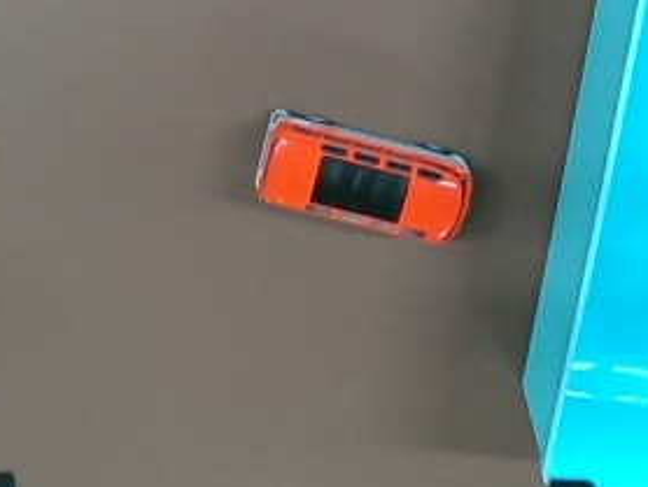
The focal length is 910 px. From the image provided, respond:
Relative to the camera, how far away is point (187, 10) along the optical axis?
0.52m

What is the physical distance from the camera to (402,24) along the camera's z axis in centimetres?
52.2

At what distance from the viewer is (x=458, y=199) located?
1.638ft

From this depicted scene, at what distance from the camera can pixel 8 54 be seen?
527mm

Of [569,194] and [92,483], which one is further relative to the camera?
[92,483]

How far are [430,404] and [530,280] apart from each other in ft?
0.34

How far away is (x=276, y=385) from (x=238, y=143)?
15.9cm

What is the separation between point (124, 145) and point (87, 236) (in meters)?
0.06

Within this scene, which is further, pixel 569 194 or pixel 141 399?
pixel 141 399

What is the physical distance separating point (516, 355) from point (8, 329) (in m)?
0.32

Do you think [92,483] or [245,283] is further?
[92,483]

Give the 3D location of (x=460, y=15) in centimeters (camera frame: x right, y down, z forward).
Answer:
(8.0, -13.5, 52.0)

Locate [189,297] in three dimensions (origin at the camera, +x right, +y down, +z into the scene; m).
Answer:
(-0.083, 0.032, 0.571)

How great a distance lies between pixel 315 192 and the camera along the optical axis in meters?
0.49

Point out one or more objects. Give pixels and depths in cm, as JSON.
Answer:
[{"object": "bus", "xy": [362, 180], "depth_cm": 49.1}]

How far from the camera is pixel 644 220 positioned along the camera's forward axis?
1.818 ft

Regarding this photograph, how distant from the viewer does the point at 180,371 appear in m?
0.58

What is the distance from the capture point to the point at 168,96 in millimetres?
535
